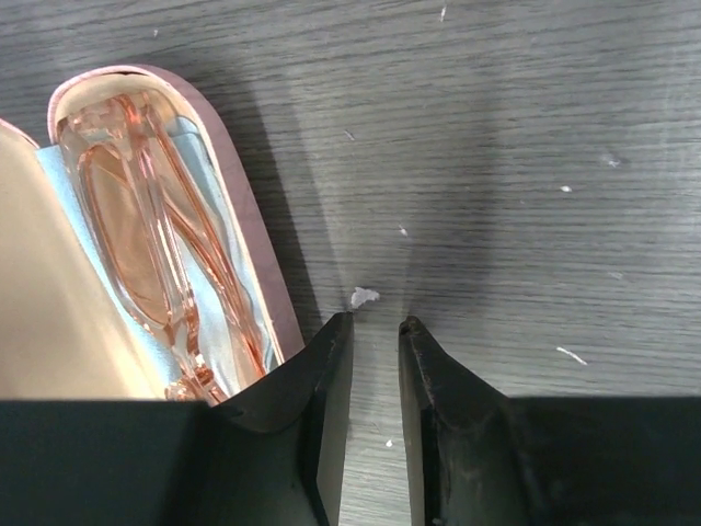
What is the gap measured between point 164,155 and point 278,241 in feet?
0.140

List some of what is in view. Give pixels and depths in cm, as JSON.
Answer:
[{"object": "light blue cloth", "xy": [214, 330], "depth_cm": 14.1}, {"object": "sunglasses", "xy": [159, 252], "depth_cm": 13.4}]

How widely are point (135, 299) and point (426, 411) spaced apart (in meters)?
0.099

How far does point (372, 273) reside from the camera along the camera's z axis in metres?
0.145

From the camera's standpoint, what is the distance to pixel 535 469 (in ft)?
0.100

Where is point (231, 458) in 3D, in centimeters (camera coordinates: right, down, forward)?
(-1.1, 1.8, 4.3)

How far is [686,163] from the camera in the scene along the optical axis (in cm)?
10.3

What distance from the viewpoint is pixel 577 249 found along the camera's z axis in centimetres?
12.1

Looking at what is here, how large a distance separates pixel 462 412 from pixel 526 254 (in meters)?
0.066

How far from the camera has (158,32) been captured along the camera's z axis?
13.5cm

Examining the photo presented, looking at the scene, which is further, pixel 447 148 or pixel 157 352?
pixel 157 352

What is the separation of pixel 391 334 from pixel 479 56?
86 mm

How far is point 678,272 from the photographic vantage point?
4.49 inches

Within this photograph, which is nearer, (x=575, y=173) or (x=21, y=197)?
(x=575, y=173)

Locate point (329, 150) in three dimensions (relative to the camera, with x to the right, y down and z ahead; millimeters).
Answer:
(-6, -31, 133)

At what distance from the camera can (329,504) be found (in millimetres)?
88

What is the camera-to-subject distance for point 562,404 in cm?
3.3

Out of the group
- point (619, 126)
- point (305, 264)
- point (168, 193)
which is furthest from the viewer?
point (305, 264)
